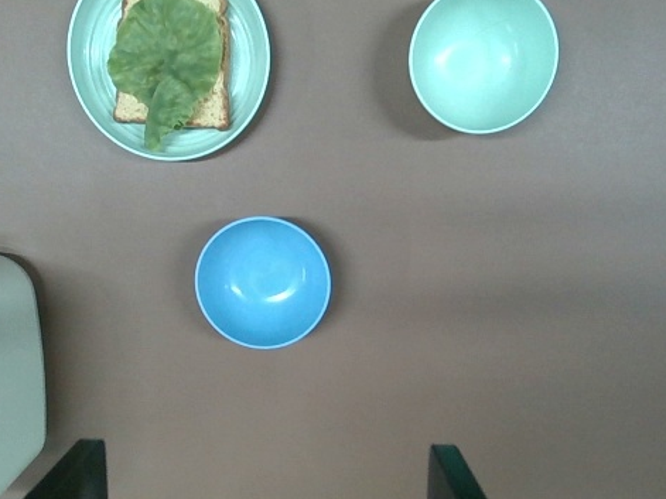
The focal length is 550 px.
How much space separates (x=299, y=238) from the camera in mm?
562

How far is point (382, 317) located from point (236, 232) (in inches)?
7.27

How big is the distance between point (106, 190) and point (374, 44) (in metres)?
0.316

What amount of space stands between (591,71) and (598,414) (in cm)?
37.5

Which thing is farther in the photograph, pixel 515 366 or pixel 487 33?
pixel 515 366

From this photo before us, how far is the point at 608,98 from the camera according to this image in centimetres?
57.2

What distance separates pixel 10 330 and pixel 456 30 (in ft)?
1.719

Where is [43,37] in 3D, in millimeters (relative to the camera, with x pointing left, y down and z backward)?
(295, -216, -545)

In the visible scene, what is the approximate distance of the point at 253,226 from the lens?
56.1 cm

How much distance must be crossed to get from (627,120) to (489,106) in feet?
0.486

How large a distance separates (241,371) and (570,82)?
46.2 cm

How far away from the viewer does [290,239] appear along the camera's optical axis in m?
0.568

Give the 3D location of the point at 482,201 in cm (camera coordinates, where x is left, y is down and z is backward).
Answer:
(-15.7, -5.0, -58.7)

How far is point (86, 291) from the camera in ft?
1.945

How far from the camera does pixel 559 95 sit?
570 millimetres

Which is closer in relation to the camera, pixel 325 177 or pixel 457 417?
pixel 325 177

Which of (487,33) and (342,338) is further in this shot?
(342,338)

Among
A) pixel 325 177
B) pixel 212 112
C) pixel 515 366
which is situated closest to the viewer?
pixel 212 112

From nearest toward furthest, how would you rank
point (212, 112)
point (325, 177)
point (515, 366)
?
point (212, 112) → point (325, 177) → point (515, 366)

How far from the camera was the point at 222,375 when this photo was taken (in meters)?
0.614

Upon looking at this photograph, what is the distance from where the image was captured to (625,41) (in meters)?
0.563

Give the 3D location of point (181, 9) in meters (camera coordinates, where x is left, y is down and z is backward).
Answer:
(0.144, -0.227, -0.517)

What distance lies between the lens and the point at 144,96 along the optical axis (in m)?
0.529
